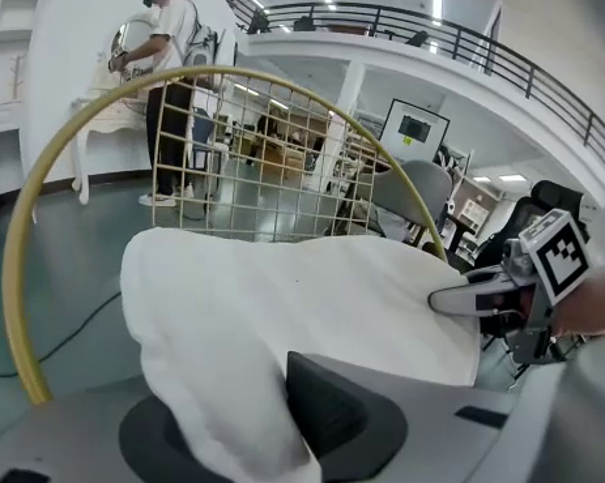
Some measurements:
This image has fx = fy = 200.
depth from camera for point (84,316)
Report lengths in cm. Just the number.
40.2
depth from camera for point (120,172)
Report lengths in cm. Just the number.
133.4
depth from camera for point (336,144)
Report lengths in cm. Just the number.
305.8
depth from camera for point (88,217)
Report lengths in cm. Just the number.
80.3
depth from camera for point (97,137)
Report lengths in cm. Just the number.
100.6
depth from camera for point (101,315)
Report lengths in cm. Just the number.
44.1
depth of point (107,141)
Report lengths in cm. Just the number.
110.4
